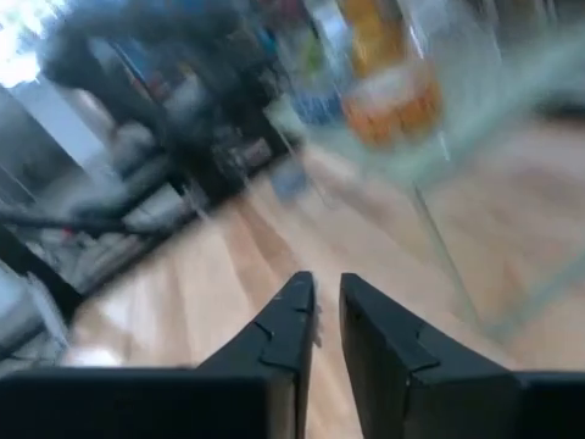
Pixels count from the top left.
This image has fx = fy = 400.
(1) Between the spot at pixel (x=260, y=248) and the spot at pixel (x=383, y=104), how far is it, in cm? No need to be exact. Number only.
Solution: 37
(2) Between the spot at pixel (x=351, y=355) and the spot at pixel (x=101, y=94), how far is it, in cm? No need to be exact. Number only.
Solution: 75
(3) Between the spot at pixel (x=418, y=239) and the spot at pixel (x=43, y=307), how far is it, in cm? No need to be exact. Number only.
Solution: 66
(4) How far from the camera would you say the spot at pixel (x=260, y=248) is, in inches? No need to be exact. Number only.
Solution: 23
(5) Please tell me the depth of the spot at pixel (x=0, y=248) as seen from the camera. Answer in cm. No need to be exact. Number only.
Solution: 69
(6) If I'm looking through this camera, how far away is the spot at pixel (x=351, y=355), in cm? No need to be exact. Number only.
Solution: 9
